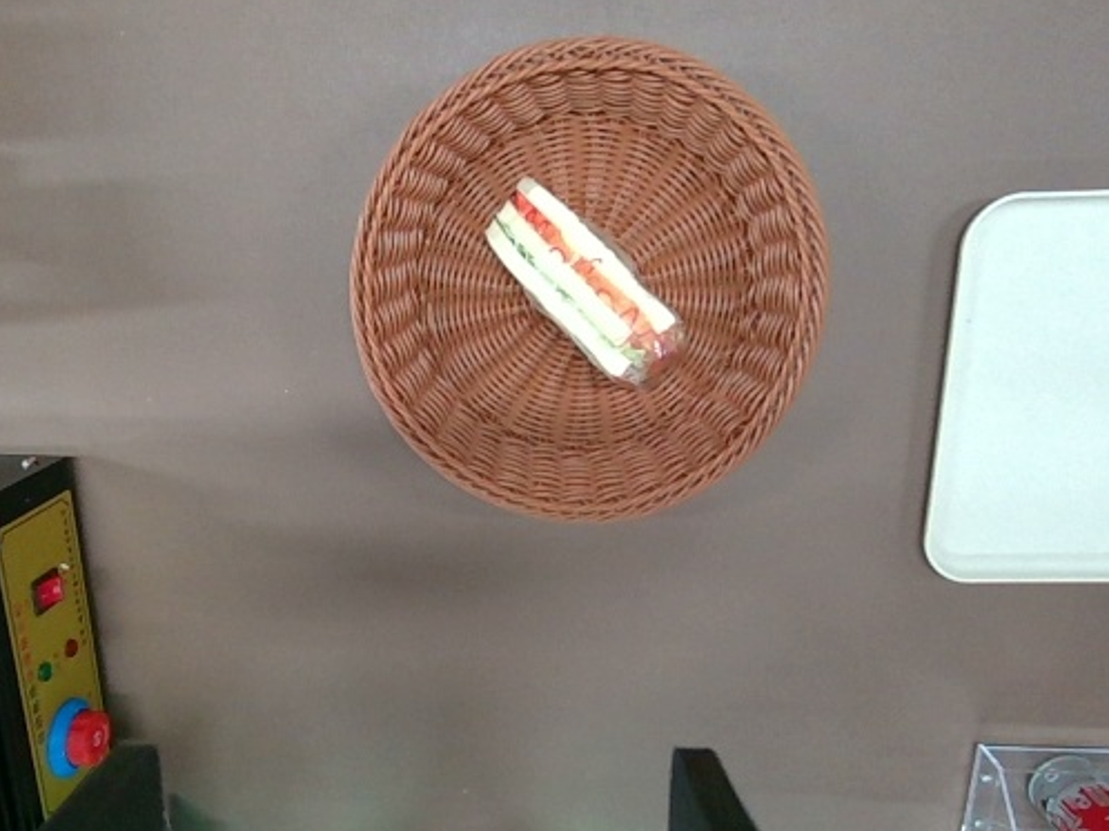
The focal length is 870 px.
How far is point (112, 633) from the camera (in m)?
0.694
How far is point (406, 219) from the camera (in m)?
0.551
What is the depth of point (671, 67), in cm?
48.9
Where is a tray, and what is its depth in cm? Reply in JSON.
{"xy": [1074, 382], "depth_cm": 57.7}
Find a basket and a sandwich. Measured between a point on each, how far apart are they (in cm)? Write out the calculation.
Basket: pixel (437, 382), depth: about 59.4 cm
Sandwich: pixel (582, 279), depth: about 49.3 cm
Gap across the image: about 10.0 cm
Depth gap = 59.4 - 49.3 = 10.1 cm
Straight-line distance = sqrt(gap across the image^2 + depth gap^2) = sqrt(10.0^2 + 10.1^2) = 14.2 cm
